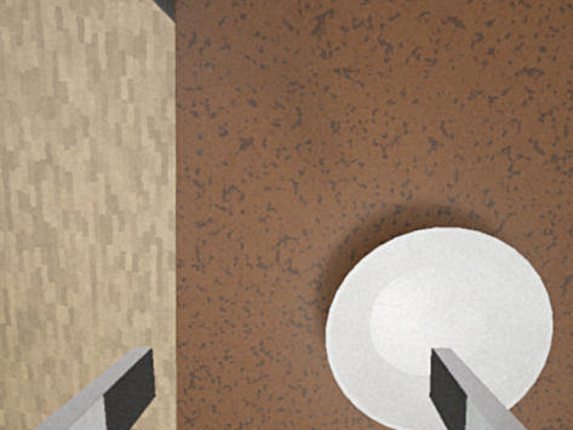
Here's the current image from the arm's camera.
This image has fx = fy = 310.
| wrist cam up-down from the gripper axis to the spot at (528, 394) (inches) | down: 3.9 |
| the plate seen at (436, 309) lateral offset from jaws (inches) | right: 4.0 |
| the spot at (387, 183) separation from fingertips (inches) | 6.0 |
